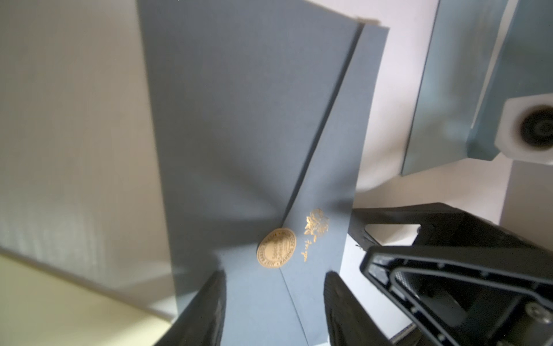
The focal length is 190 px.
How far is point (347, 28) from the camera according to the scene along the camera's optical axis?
0.090 metres

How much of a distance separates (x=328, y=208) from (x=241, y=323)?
0.291 ft

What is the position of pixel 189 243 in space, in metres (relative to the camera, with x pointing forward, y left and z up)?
(0.087, 0.039, -0.030)

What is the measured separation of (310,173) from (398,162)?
82 mm

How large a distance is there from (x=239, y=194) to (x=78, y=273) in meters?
0.066

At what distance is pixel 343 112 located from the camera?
0.349 ft

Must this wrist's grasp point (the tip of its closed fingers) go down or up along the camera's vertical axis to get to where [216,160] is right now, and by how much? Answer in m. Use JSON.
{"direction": "up", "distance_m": 0.055}

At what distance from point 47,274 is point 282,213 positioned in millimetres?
96

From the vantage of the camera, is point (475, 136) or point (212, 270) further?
point (475, 136)

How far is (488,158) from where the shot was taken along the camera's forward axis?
17.9 centimetres

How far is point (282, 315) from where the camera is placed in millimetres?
141

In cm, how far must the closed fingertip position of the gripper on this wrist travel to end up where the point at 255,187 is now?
4.5

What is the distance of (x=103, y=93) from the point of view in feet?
0.198

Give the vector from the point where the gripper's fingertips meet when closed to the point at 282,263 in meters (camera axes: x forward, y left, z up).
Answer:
(0.028, -0.004, -0.004)

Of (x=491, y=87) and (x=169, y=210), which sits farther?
(x=491, y=87)

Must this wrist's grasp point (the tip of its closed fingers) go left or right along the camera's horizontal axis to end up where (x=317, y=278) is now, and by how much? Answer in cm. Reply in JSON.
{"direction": "right", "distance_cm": 3.2}

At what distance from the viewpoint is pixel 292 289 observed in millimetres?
137

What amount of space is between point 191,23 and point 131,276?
0.311 ft

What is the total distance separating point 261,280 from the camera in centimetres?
12.0

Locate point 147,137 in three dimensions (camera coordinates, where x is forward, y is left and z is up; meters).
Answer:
(0.068, 0.045, 0.012)

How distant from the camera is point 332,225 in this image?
0.449ft

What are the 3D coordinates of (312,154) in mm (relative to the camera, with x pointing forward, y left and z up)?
(106, -20, 10)

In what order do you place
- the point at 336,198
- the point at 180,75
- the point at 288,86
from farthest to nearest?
the point at 336,198, the point at 288,86, the point at 180,75

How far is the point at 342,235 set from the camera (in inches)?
5.74

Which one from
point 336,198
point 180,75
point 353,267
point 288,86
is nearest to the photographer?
point 180,75

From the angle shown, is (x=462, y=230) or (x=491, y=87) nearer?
(x=462, y=230)

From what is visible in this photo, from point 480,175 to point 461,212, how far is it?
16.6cm
